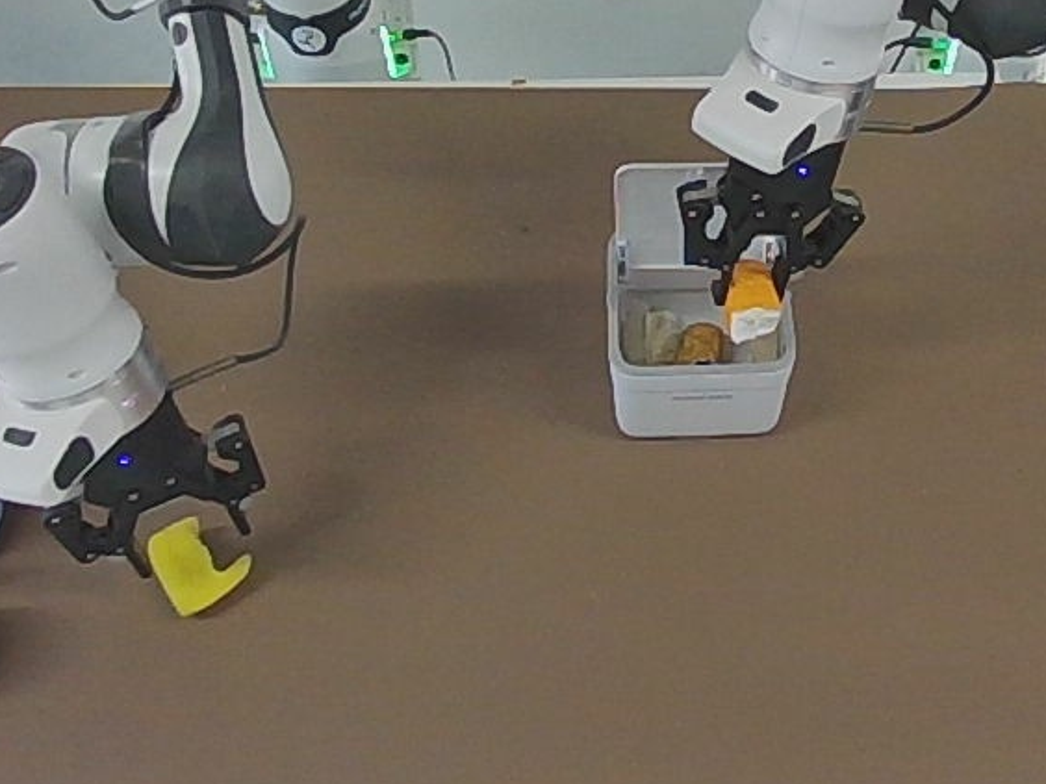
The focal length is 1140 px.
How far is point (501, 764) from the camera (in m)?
0.833
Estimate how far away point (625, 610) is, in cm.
90.0
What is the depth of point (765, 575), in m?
0.920
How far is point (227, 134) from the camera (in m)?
0.689
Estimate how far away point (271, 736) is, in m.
0.840
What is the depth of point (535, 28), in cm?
197.8
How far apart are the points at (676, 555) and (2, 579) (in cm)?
53.6
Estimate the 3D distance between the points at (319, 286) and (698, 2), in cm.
107.4
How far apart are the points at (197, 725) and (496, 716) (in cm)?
22.0
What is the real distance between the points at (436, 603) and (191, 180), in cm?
39.4
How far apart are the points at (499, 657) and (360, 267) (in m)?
0.413
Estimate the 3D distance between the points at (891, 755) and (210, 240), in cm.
59.7
